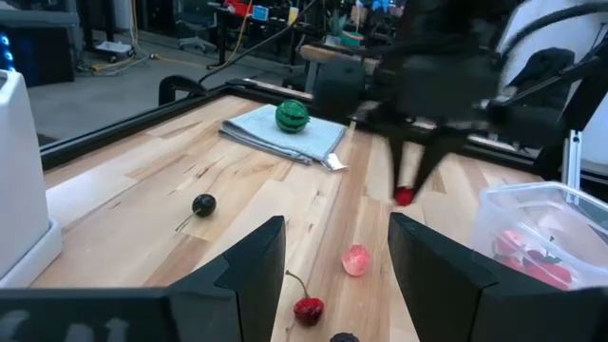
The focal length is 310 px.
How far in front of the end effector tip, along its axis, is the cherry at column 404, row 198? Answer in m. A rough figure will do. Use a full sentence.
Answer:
Ignoring sideways offset, the cherry at column 404, row 198 is ahead of the fingertips along the gripper's pointing direction by 0.17 m.
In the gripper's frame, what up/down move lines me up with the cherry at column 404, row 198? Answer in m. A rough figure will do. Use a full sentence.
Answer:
For the arm to point straight at the cherry at column 404, row 198, its up/down shift in the gripper's frame is 0.07 m down.
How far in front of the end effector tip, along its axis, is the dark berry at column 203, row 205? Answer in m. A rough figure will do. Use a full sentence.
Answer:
Ignoring sideways offset, the dark berry at column 203, row 205 is ahead of the fingertips along the gripper's pointing direction by 0.20 m.
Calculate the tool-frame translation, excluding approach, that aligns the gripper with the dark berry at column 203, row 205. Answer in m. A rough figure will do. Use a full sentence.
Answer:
The alignment correction needed for the dark berry at column 203, row 205 in the gripper's frame is 0.12 m left and 0.09 m down.
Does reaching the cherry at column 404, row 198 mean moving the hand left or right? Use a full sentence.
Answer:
Relative to the gripper, the cherry at column 404, row 198 is on the right.
